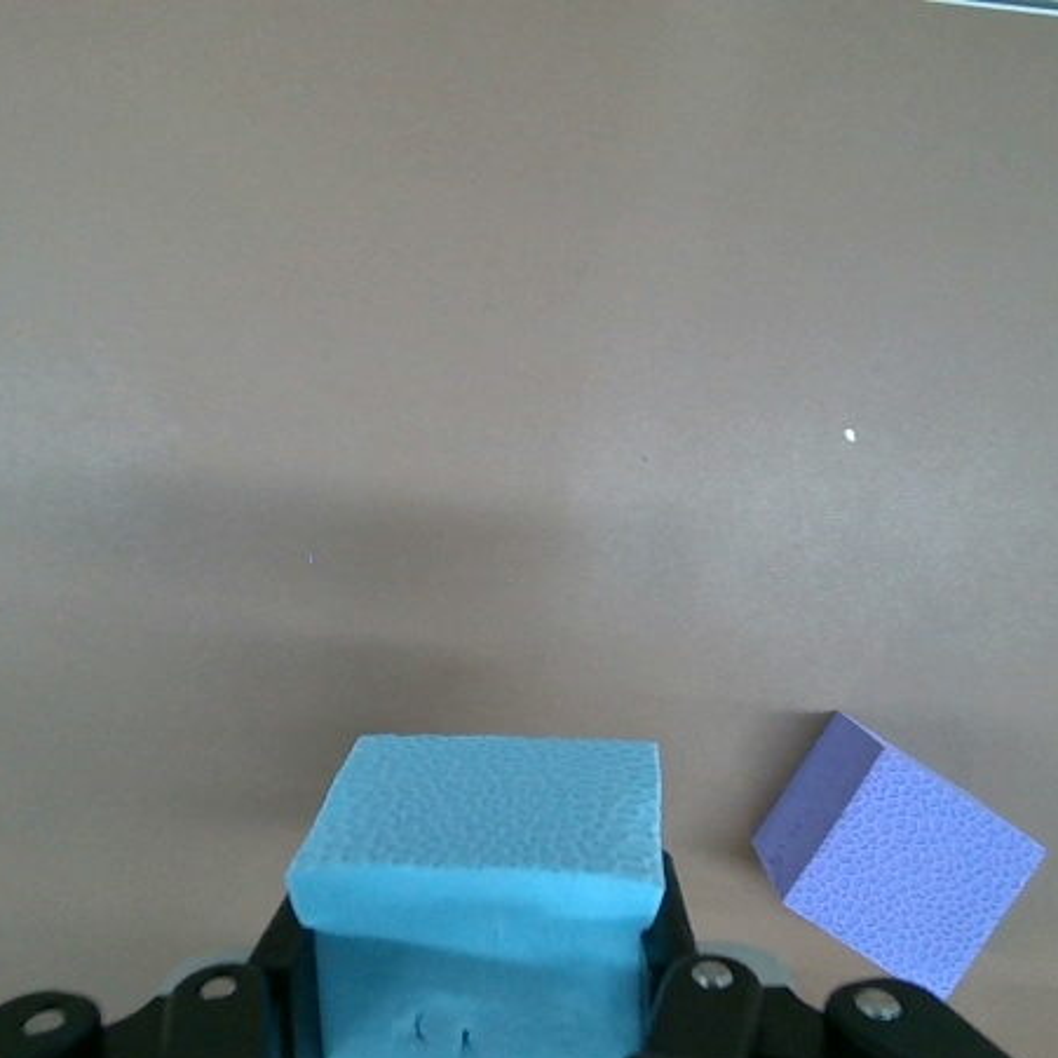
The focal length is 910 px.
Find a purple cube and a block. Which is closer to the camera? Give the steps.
Purple cube: pixel (878, 850), depth ≈ 28.7 cm
Block: pixel (477, 880), depth ≈ 13.2 cm
Comparison: 13.2 < 28.7
Answer: block
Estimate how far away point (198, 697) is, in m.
0.354
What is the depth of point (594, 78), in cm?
33.5
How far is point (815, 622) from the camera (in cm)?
34.0
